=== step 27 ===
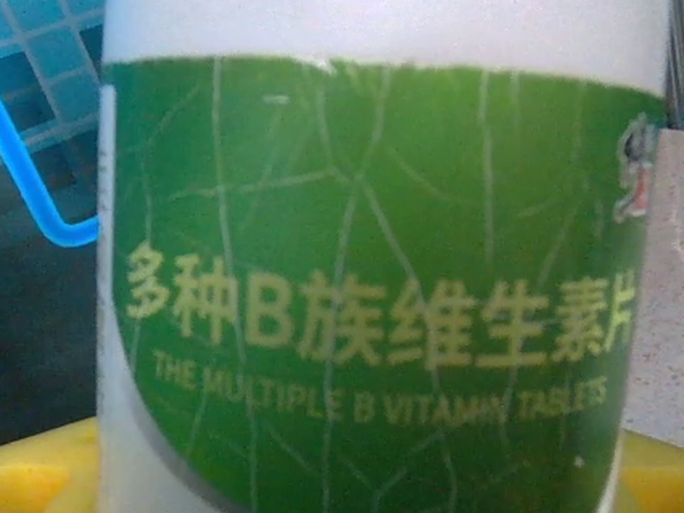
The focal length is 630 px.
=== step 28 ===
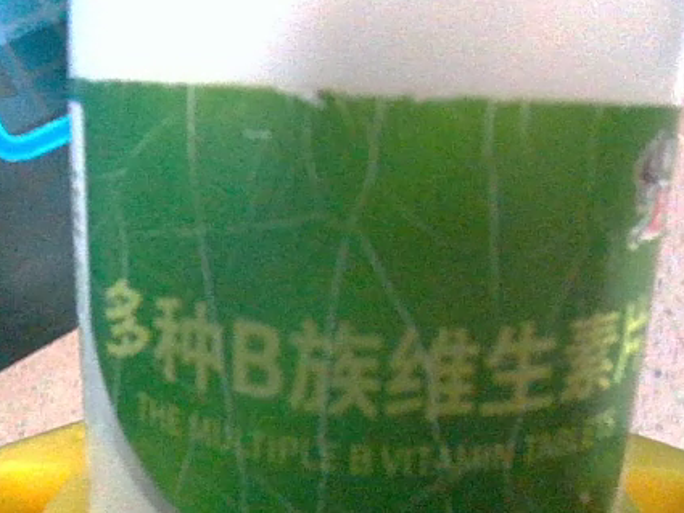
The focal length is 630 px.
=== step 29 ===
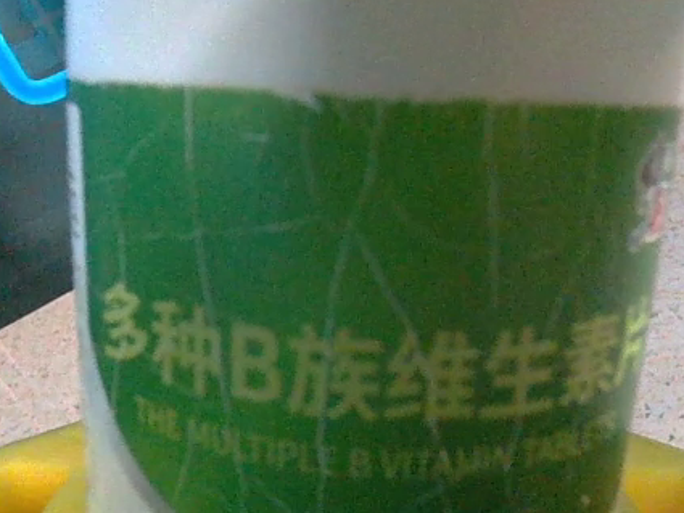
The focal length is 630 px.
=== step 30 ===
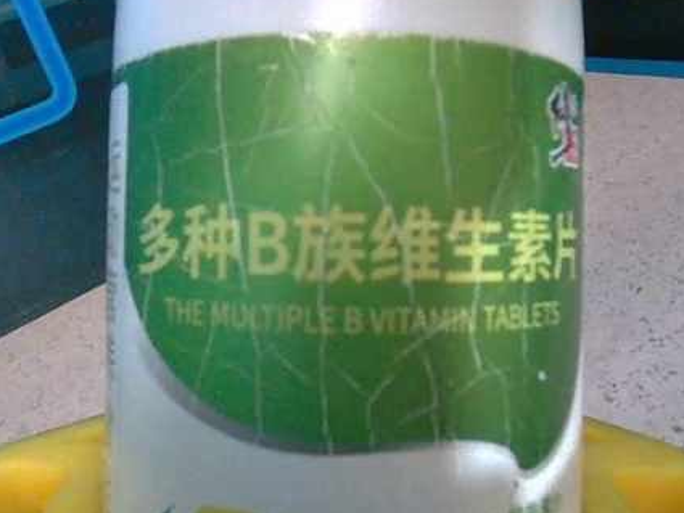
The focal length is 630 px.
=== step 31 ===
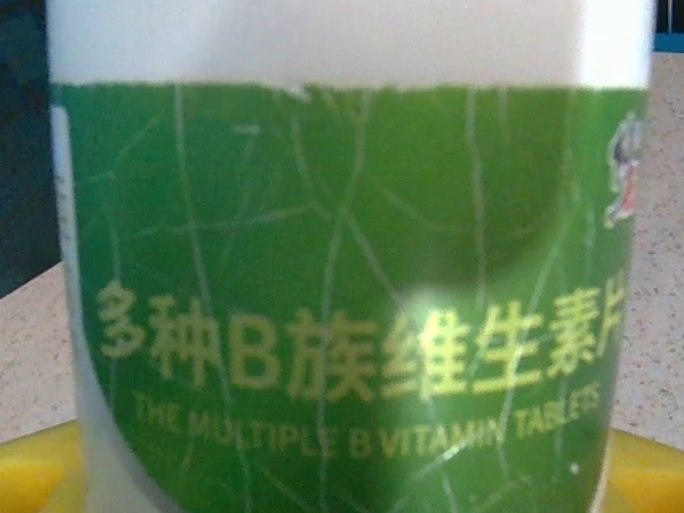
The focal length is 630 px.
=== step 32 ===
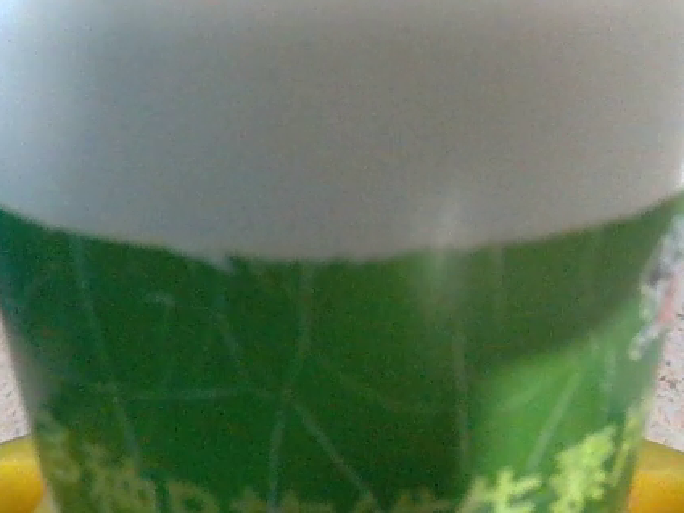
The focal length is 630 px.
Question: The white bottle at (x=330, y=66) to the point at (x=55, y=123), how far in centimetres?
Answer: 2.0 centimetres.

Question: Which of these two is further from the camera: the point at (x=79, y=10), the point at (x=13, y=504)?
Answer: The point at (x=13, y=504).

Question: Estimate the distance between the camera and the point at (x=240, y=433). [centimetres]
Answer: 4.8 centimetres.

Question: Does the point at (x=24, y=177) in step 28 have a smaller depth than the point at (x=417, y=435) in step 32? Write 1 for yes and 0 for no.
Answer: 0

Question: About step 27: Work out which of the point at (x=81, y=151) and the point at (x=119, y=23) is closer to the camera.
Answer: The point at (x=119, y=23).

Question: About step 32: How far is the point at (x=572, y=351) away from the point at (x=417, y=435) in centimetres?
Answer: 1.4 centimetres.

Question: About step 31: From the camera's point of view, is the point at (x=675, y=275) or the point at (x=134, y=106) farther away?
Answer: The point at (x=675, y=275).

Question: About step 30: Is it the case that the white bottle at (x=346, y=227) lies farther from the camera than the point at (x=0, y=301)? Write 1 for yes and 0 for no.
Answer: 0

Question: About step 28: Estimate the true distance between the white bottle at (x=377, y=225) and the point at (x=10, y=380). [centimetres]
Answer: 52.2 centimetres.

